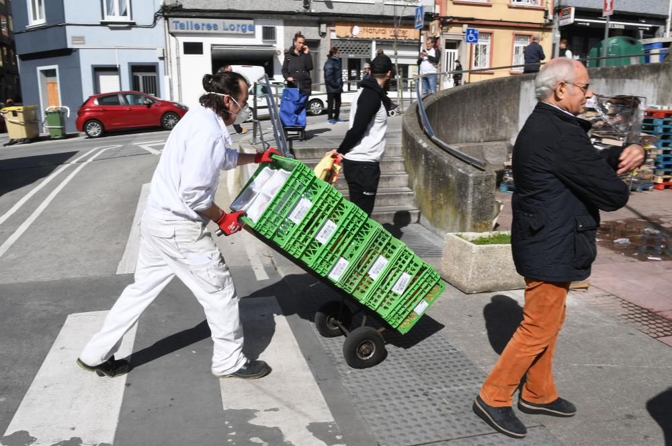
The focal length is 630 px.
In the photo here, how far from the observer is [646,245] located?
779cm

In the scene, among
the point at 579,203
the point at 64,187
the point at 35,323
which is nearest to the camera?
the point at 579,203

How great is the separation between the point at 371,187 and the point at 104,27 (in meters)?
26.6

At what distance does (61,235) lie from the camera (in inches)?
332

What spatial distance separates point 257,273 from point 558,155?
159 inches

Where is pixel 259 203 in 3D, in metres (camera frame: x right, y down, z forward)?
(-0.49, -0.13, 4.07)

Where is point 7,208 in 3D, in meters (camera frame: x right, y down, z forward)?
(-5.31, -0.23, 10.20)

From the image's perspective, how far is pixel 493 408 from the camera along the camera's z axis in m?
3.70

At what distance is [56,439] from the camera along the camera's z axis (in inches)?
140

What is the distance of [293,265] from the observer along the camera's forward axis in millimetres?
6930

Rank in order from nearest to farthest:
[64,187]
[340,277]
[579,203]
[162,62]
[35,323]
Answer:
[579,203] < [340,277] < [35,323] < [64,187] < [162,62]

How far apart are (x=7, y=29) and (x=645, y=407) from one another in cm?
6134

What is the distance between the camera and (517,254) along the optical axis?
11.9 feet

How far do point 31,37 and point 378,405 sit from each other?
32.7 meters

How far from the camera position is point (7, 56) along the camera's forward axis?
180 ft

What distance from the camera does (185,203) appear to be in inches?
155

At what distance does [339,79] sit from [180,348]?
11.2 m

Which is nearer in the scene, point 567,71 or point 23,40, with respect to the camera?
point 567,71

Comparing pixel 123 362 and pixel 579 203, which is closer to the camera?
pixel 579 203

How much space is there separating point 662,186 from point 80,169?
11.9 meters

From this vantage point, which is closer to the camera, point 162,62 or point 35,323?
point 35,323

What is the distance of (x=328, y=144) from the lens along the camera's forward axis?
11.0 m

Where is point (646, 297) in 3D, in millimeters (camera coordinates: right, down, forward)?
(2921, 703, 5941)
